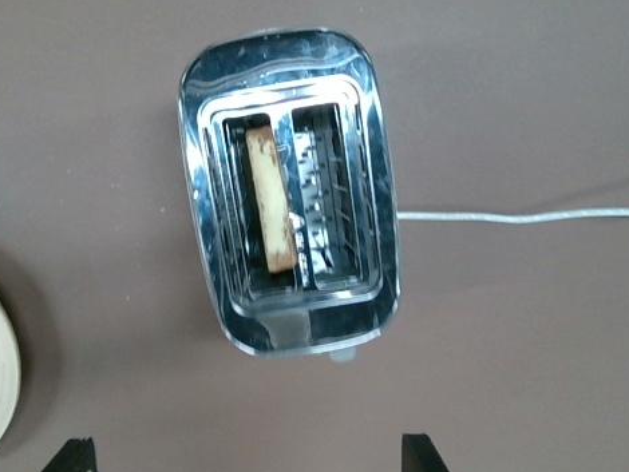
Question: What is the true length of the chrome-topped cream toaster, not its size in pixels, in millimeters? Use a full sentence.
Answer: The real-world length of the chrome-topped cream toaster comes to approximately 246 millimetres.

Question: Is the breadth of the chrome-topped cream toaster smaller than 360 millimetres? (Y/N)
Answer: Y

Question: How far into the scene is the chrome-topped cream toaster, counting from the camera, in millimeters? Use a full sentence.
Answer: From the viewpoint of this photo, the chrome-topped cream toaster is 410 millimetres away.

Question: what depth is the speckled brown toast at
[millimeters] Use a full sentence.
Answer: Seen from the camera, the speckled brown toast lies at a depth of 371 millimetres.

